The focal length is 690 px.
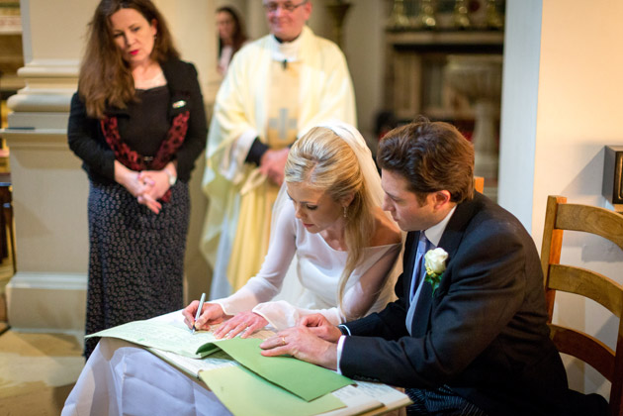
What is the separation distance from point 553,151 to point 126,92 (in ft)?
6.08

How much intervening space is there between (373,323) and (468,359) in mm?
390

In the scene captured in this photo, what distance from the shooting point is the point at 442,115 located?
9367mm

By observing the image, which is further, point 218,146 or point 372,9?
point 372,9

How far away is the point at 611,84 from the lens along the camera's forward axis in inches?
98.3

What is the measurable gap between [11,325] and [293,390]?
3.00m

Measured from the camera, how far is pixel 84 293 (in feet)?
12.7

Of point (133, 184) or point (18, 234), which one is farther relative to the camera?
point (18, 234)

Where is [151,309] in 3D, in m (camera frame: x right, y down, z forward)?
(-0.75, 0.48, 3.23)

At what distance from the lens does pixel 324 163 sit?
2.04 m

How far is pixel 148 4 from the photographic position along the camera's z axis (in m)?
3.14

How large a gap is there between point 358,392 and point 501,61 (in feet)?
24.8

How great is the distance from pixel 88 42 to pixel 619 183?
230 centimetres

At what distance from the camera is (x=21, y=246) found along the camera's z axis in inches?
154

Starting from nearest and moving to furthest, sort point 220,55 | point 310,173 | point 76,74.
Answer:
1. point 310,173
2. point 76,74
3. point 220,55

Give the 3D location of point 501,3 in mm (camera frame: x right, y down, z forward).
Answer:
(2532, -2717, 9117)

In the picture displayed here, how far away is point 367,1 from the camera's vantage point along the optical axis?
29.9 ft

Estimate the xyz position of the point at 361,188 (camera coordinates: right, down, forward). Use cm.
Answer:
(16, -6, 213)

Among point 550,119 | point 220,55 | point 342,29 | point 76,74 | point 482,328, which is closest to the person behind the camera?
point 482,328

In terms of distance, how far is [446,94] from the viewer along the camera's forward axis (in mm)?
9367

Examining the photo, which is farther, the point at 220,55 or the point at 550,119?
the point at 220,55

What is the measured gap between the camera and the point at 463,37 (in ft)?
30.0

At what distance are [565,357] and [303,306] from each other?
103 cm
